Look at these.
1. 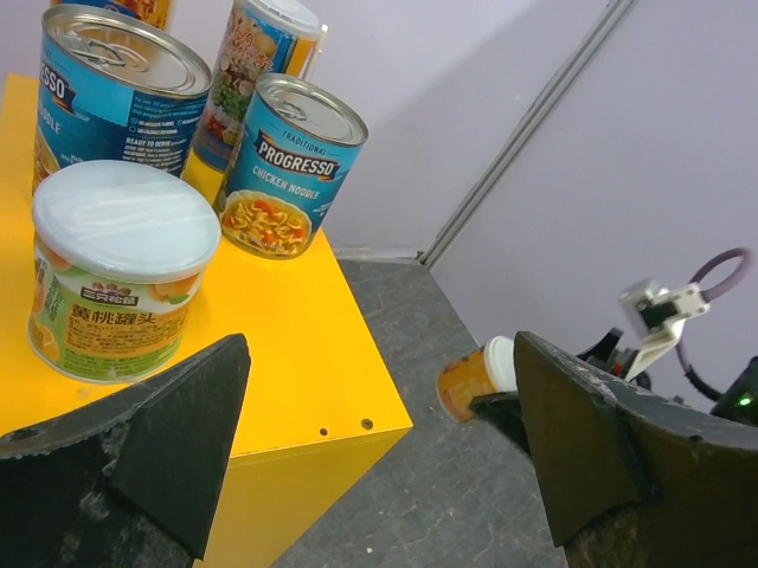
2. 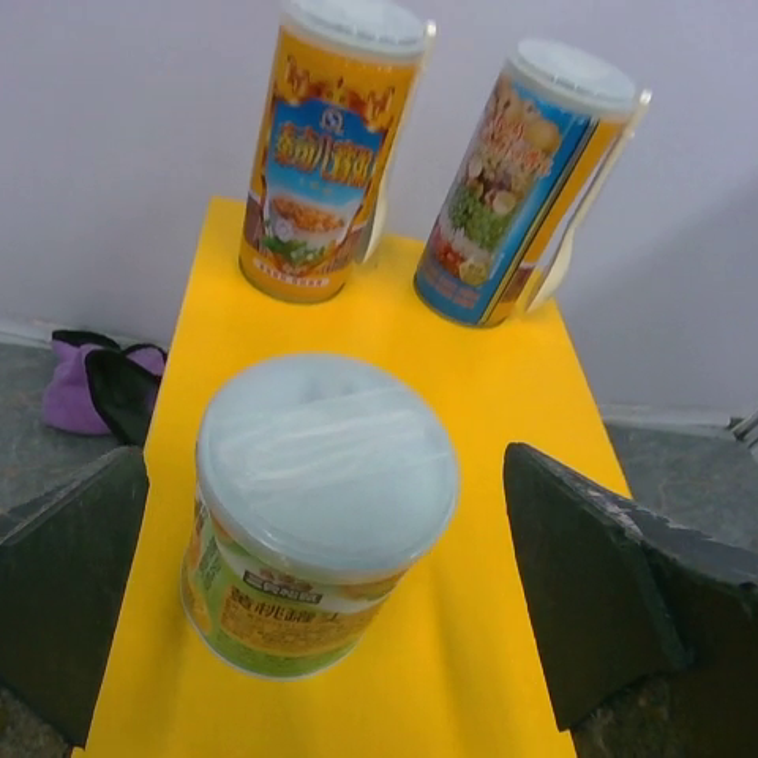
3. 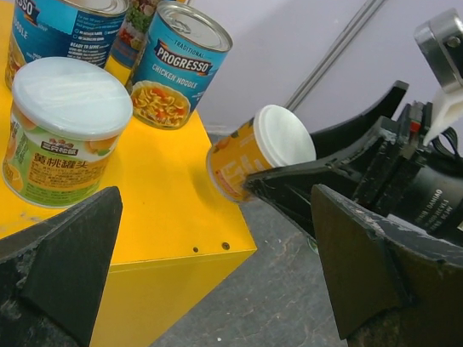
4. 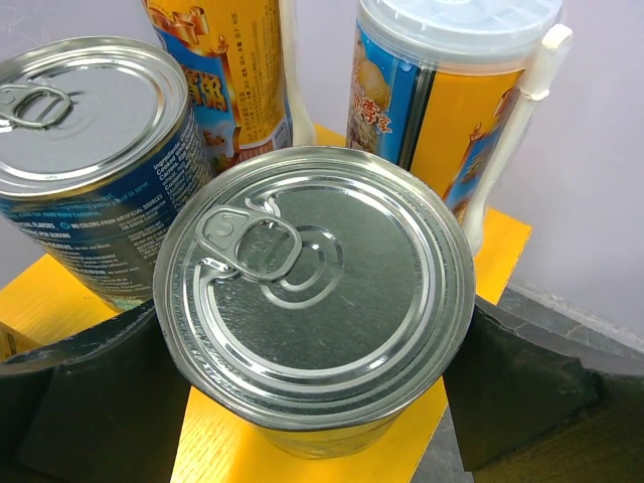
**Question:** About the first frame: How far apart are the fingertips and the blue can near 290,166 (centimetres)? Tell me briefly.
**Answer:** The gap is 19.8 cm.

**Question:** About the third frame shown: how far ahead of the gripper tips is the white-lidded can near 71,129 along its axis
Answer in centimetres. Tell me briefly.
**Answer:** Approx. 5.7 cm.

